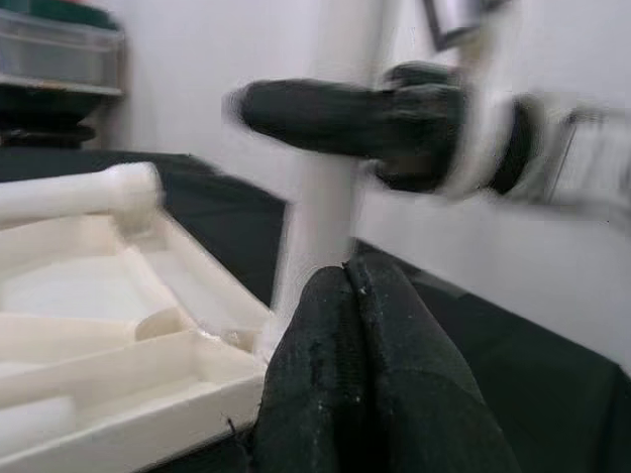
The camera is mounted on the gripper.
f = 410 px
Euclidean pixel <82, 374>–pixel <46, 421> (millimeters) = 40
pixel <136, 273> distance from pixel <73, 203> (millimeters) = 110
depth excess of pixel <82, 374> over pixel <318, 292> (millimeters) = 132
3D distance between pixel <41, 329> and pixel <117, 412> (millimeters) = 78
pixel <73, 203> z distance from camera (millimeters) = 387
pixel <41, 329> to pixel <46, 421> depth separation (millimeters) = 75
